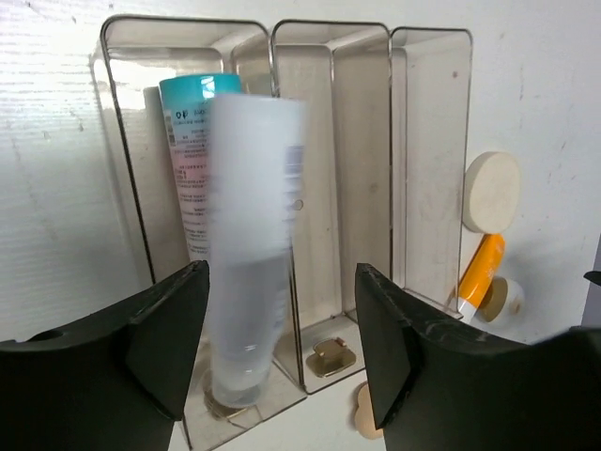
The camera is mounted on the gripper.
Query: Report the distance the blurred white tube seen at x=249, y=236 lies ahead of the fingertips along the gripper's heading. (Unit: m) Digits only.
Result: 0.032
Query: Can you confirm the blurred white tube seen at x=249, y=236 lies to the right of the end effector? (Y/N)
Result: N.
